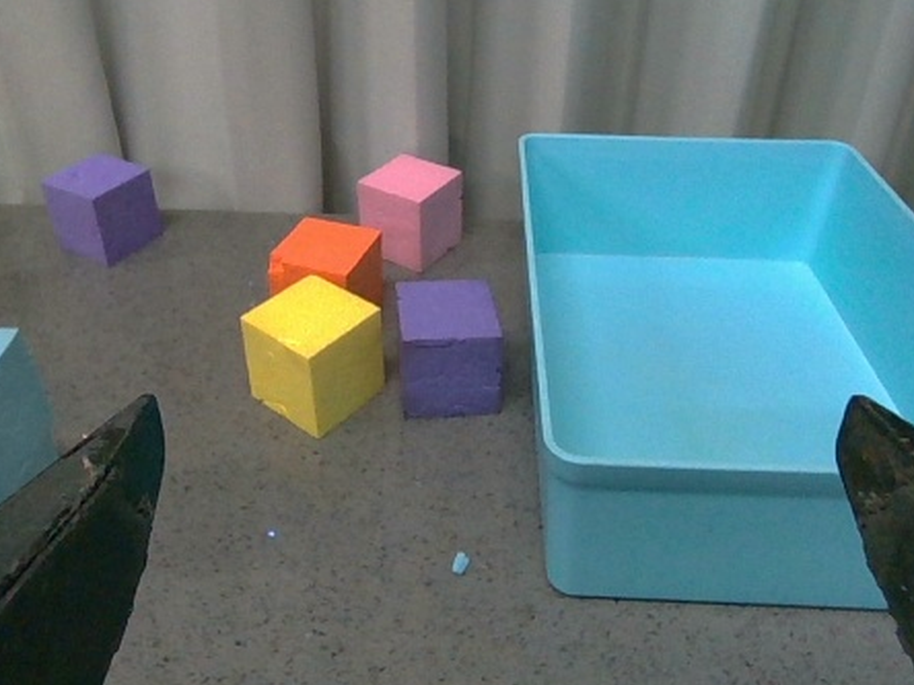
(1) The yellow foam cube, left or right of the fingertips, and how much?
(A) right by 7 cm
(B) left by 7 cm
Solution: B
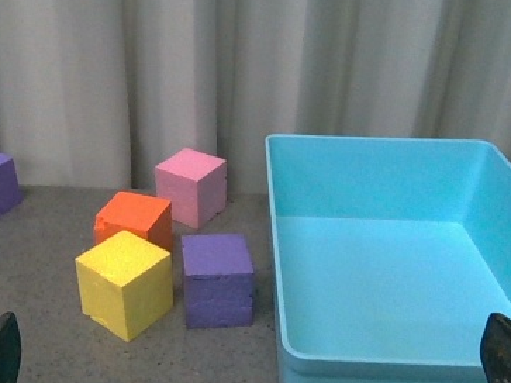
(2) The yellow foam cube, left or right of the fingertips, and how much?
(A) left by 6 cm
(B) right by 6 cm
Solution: A
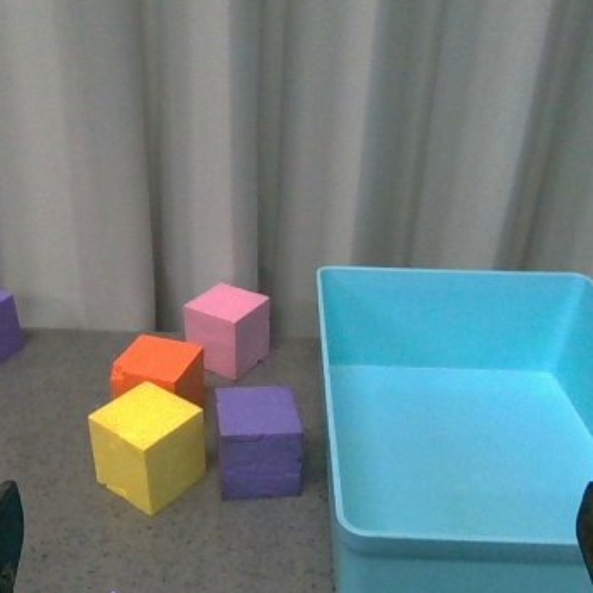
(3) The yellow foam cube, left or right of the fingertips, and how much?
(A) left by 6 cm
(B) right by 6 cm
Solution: A
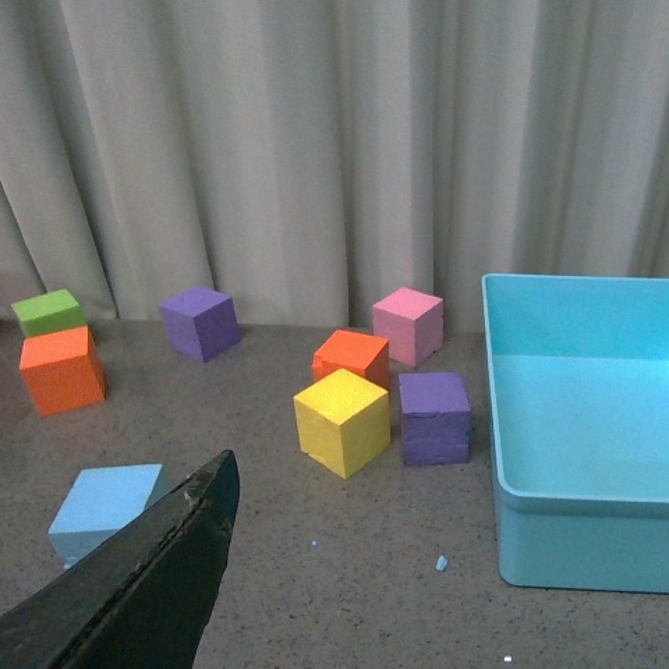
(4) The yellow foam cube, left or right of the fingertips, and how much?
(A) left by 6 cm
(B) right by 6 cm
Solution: A
